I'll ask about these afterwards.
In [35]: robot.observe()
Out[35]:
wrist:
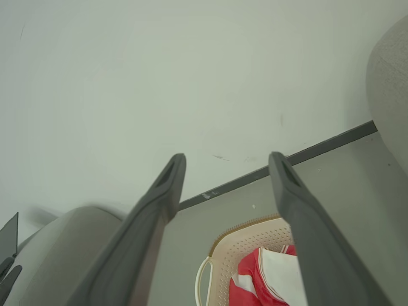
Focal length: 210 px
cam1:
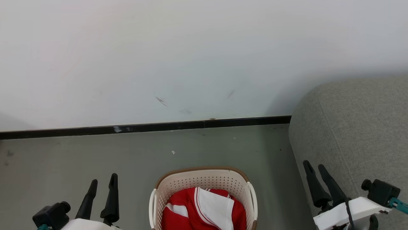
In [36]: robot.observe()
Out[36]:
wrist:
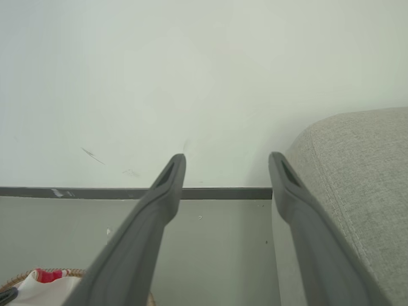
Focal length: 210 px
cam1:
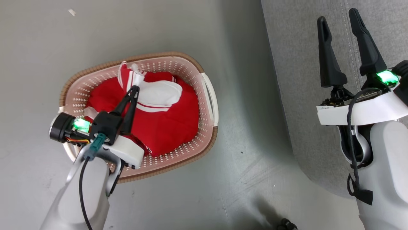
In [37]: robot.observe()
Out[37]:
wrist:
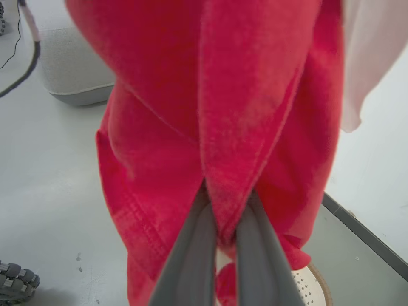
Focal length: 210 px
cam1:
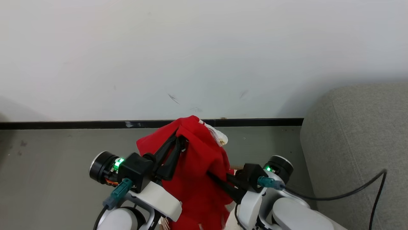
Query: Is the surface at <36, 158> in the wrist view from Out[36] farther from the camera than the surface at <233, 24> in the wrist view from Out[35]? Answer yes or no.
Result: yes
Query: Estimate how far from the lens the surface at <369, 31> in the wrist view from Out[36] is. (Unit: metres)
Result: about 0.29 metres
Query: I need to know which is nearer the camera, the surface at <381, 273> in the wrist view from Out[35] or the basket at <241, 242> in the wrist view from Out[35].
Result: the surface at <381, 273> in the wrist view from Out[35]
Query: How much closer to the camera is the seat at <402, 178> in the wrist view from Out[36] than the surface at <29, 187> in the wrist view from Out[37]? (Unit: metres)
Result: 0.39 metres
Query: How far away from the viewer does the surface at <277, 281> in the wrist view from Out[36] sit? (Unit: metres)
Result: about 0.42 metres
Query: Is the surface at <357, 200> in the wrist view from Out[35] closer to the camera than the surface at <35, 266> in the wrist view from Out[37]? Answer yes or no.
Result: no
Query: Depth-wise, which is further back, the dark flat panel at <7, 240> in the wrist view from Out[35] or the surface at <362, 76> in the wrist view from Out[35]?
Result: the dark flat panel at <7, 240> in the wrist view from Out[35]
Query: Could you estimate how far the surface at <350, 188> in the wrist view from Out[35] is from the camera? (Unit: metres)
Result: about 0.52 metres
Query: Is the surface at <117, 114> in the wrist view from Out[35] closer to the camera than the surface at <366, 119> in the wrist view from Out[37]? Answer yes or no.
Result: no
